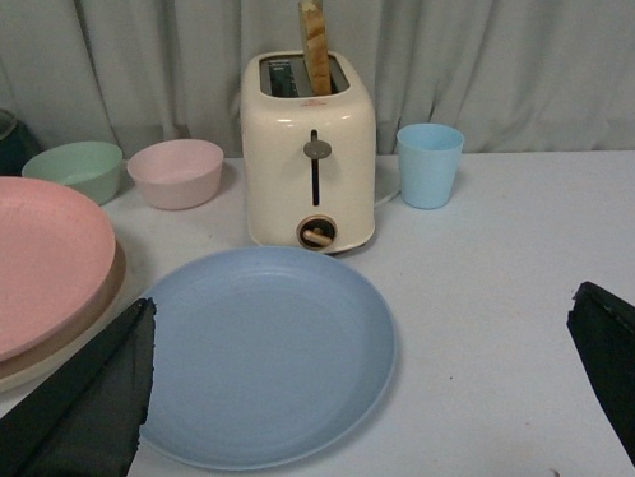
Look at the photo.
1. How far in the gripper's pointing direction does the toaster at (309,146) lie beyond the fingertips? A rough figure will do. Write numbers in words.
thirteen inches
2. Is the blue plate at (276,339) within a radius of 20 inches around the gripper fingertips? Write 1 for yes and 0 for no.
1
